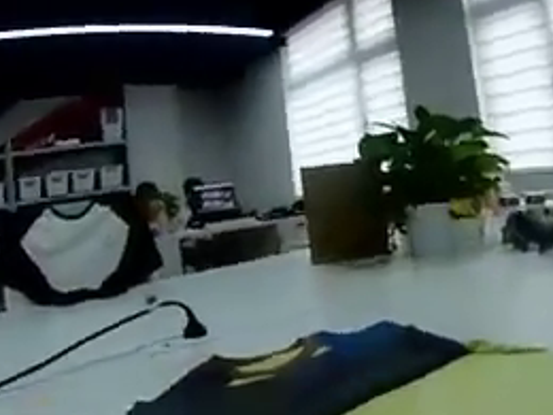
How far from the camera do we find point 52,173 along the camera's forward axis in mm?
4610

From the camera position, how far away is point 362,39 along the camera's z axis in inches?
139.41

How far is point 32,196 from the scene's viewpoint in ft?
14.646

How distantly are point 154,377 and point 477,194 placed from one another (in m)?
0.848

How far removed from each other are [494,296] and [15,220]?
3.868 ft

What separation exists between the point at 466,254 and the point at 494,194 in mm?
205

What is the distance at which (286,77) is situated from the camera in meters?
4.641

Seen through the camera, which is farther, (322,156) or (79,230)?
(322,156)

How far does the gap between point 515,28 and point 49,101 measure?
195.88 inches

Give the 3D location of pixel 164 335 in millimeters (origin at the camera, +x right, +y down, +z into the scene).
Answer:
(-176, 194, 658)

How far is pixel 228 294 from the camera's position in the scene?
910mm

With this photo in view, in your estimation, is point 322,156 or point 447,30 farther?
point 322,156

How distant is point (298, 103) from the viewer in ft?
14.670

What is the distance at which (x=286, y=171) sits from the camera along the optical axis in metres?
4.793

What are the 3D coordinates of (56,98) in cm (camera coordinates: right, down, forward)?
(-273.1, -132.7, 491.7)

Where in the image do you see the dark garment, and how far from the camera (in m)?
(292, 386), 0.407 m

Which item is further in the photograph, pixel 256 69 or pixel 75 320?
pixel 256 69

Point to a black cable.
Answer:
(49, 358)

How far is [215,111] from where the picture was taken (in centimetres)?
576.0
